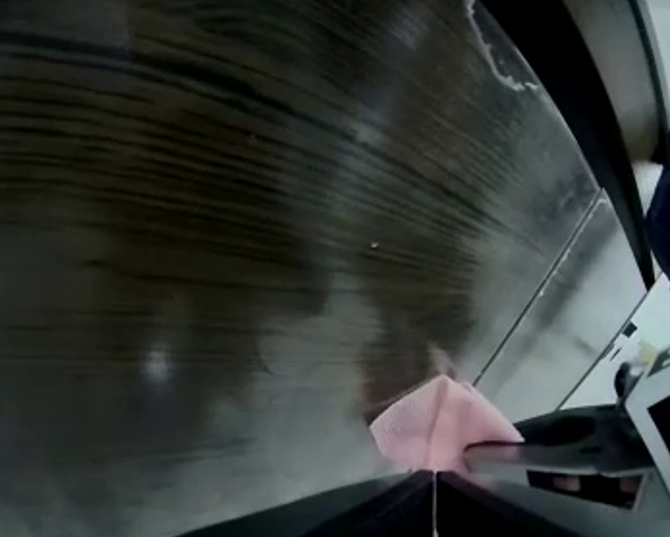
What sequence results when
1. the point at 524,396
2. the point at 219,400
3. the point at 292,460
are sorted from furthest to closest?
1. the point at 524,396
2. the point at 292,460
3. the point at 219,400

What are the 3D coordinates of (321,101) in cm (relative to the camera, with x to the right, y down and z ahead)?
(-0.5, -4.4, 7.7)

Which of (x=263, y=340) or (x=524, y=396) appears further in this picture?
(x=524, y=396)

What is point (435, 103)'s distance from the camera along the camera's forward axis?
0.09m

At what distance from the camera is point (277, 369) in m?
0.11

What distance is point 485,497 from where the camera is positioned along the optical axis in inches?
2.39

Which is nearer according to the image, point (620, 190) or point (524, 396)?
point (620, 190)

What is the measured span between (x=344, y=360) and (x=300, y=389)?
23mm

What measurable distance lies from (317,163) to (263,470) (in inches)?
5.89

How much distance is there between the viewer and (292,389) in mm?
120

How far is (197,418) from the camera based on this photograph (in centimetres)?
10.7

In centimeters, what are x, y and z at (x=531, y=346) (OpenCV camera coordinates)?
(16.4, 6.2, 20.2)

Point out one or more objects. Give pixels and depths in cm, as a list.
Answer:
- cloth [439,422]: 17.6 cm

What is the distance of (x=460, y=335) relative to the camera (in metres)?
0.15

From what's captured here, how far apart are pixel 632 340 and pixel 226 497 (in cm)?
192.5

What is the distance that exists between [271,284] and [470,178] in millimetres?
81

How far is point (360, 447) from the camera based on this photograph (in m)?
0.17

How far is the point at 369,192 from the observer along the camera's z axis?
94 millimetres
